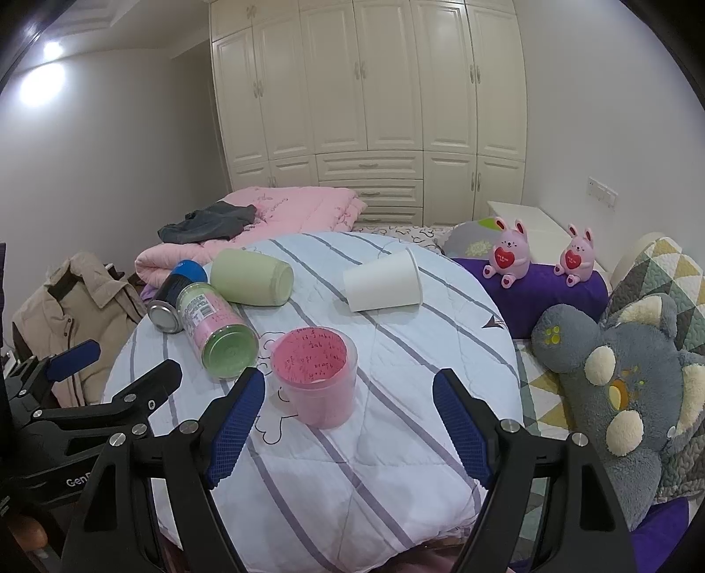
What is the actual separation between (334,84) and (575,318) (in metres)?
1.989

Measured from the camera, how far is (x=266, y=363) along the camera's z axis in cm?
28.8

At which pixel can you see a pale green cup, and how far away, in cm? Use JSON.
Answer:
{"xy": [251, 277], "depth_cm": 34.2}

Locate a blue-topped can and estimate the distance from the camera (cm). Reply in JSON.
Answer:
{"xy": [174, 291], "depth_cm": 33.4}

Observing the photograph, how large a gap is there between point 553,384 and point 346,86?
206.2cm

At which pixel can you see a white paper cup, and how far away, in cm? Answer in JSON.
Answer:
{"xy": [382, 280], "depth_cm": 30.9}

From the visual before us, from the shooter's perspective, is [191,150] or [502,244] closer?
[502,244]

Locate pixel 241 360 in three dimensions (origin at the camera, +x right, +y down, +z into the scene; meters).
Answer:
(-0.112, 0.062, 0.269)

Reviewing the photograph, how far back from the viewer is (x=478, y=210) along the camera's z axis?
6.028 feet

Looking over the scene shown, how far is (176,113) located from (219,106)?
1222mm

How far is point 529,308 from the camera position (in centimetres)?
60.8

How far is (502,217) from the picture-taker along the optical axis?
1245mm

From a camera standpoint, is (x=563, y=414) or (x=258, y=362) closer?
(x=258, y=362)

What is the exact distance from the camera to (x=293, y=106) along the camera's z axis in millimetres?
1627

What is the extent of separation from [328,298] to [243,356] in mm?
151

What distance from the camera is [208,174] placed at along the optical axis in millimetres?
3057

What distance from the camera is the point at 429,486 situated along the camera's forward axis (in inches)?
6.58

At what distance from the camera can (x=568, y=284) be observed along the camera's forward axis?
1.833 feet

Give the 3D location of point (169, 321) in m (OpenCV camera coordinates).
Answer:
(-0.254, 0.029, 0.327)

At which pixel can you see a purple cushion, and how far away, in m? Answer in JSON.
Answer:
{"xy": [529, 287], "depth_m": 0.591}

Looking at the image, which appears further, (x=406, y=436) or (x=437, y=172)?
(x=437, y=172)

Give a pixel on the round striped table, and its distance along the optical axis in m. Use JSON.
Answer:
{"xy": [353, 476], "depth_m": 0.180}
